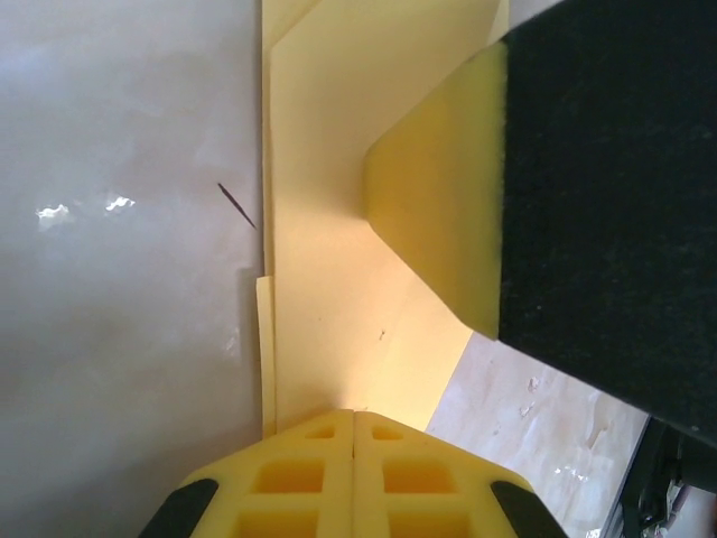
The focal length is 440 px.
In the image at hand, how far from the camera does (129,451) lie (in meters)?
0.068

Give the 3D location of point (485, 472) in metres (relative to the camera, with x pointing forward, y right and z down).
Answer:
(0.066, 0.020, 0.030)

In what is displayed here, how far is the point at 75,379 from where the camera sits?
0.062 metres

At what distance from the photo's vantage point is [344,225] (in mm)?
95

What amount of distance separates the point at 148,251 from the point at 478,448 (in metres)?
0.124

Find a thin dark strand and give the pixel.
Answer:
(239, 206)

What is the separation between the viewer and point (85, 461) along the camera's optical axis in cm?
6.4

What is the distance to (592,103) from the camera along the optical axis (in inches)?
1.49

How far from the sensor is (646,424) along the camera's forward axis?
321 millimetres

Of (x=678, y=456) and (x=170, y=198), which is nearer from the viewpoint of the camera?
(x=170, y=198)

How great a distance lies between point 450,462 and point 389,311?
0.144 feet

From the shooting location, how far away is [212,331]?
76 millimetres

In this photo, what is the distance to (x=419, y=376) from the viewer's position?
118 millimetres

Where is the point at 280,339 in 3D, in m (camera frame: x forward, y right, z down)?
(0.086, -0.014, 0.013)

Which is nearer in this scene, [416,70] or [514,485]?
[514,485]

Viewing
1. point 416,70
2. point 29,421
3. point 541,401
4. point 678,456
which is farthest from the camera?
point 678,456

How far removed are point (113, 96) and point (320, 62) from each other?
1.57 inches

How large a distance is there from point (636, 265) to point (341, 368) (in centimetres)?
6.9
